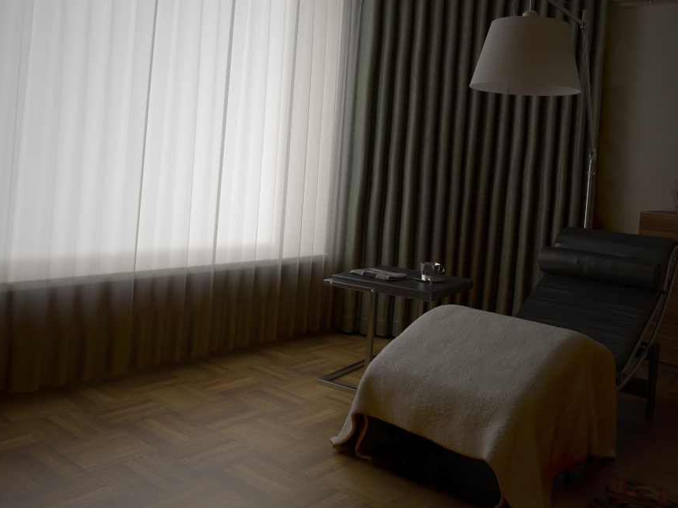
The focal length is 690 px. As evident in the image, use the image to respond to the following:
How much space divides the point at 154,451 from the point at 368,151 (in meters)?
2.22

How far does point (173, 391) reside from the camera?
315 centimetres

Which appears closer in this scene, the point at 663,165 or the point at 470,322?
the point at 470,322

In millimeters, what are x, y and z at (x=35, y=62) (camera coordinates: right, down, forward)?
(-1202, -756, 2717)

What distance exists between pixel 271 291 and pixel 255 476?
5.14ft

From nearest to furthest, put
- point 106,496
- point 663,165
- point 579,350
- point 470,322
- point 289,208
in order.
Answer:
point 106,496
point 579,350
point 470,322
point 289,208
point 663,165

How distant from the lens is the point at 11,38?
8.61 ft

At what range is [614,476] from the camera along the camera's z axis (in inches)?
94.2

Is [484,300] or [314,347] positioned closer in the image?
[314,347]

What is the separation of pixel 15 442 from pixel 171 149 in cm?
137

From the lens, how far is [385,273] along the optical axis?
132 inches

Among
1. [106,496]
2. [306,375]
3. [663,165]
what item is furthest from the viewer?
[663,165]

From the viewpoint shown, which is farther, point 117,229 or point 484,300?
point 484,300

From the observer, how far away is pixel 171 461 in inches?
97.3

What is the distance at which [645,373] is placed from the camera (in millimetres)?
3910

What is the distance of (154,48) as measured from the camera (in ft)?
10.2

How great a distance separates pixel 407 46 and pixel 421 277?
150 centimetres

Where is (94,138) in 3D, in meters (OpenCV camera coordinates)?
(-1.04, -0.49, 2.97)

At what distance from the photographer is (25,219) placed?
9.17ft

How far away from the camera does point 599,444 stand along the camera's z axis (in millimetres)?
2651

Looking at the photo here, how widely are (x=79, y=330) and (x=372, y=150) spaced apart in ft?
6.50

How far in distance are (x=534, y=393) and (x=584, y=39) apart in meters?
2.02

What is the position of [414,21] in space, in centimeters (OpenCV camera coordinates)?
(45, -140, 406)
